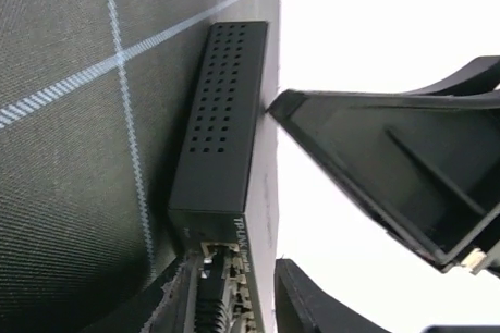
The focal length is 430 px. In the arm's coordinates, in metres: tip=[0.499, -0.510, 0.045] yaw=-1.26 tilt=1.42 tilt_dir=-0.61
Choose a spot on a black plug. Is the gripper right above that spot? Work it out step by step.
Black plug: at (210, 298)
Going straight down, the gripper lands at: (229, 258)
Error right in the image ≈ -0.013 m
Error up in the image ≈ -0.009 m
Image right, in the arm's axes = (cos(yaw), sin(yaw)) = (cos(-1.26), sin(-1.26)) = (0.306, -0.952)
Image up, in the arm's axes = (-sin(yaw), cos(yaw)) = (0.952, 0.306)
Move = error right × image right + error up × image up = -0.013 × (0.306, -0.952) + (-0.009) × (0.952, 0.306) = (-0.013, 0.010) m
New position = tip + move = (0.499, -0.510) + (-0.013, 0.010) = (0.486, -0.500) m
Distance to move = √((-0.013)² + 0.010²) = 0.016 m
Lined up (within 0.02 m)? 0.016 < 0.02, so yes
